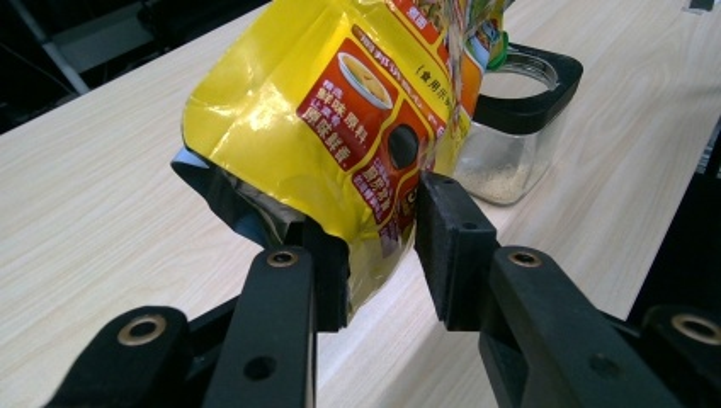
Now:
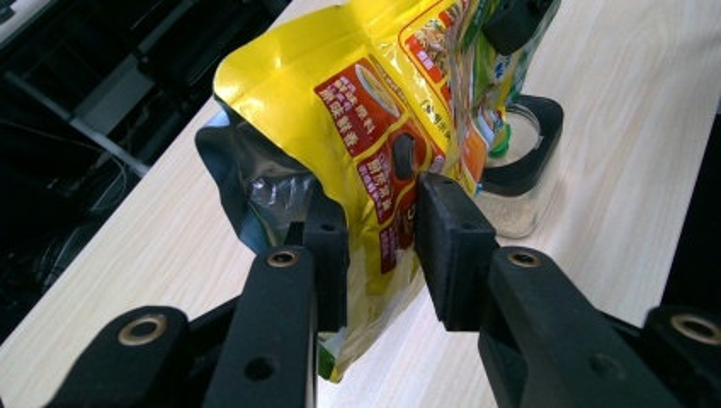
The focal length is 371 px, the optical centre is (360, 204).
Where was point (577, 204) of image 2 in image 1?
[565, 189]
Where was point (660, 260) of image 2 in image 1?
[643, 253]
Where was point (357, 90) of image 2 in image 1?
moved
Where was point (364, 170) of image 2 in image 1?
moved
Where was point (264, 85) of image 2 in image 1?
moved
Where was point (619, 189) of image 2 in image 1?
[610, 184]
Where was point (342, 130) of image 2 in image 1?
moved
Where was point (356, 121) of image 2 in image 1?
moved
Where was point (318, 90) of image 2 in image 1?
moved
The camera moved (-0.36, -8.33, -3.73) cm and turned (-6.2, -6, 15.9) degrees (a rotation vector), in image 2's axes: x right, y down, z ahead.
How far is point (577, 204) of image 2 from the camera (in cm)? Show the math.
Match in image 1: (565, 189)
Lens distortion: small
Without the rotation = (565, 189) rotated by (6.2, 6, -15.9) degrees = (604, 80)
Parallax in y = 80 - 204 = -124 px
Pixels from centre = 80 - 204 = -124 px
Depth = (focal length · move down - pixels from centre · move ahead) / parallax = (371 · (-8.33) - (-124) · (-3.73)) / (-124) = (-3090.43 - 462.52) / (-124) = -3552.95 / (-124) = 28.7 cm
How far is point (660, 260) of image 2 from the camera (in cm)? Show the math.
Match in image 1: (643, 253)
Lens distortion: small
Without the rotation = (643, 253) rotated by (6.2, 6, -15.9) degrees = (708, 123)
Parallax in y = 123 - 260 = -137 px
Pixels from centre = 123 - 204 = -81 px
Depth = (focal length · move down - pixels from centre · move ahead) / parallax = (371 · (-8.33) - (-81) · (-3.73)) / (-137) = (-3090.43 - 302.13) / (-137) = -3392.56 / (-137) = 24.8 cm
